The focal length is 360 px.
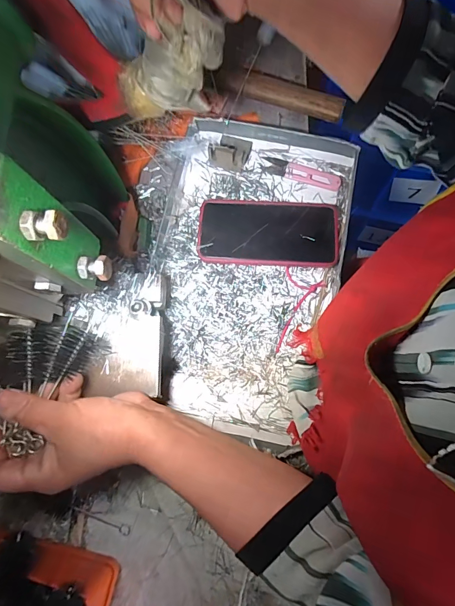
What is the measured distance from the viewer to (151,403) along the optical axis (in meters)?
0.304

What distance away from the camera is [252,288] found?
414 millimetres

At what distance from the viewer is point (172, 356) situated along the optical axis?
400mm

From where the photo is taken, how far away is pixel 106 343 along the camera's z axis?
1.136 ft

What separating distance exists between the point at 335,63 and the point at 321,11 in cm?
4.2

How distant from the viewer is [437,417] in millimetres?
175

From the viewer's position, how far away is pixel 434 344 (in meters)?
0.200

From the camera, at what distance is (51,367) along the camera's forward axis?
309 millimetres

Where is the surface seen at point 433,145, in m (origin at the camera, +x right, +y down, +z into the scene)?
(0.188, -0.142, 0.312)

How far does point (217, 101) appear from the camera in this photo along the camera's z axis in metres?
0.476

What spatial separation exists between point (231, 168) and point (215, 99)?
3.98 inches

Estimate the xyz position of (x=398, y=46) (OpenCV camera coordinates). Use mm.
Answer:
(125, -185, 253)

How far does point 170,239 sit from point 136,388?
17.7 cm

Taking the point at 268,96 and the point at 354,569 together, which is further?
the point at 268,96

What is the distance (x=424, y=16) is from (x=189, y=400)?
386 mm

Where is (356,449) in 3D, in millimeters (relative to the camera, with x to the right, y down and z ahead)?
(89, 101, 236)

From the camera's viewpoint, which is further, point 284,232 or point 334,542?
point 284,232

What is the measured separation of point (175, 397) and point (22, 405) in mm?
148

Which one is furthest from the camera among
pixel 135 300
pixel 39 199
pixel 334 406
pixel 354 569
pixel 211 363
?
pixel 211 363

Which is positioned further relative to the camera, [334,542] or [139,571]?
[139,571]

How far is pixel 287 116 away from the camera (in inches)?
18.61

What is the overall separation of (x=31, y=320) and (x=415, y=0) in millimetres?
379

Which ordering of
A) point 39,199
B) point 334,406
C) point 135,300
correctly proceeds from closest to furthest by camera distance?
point 39,199 < point 334,406 < point 135,300
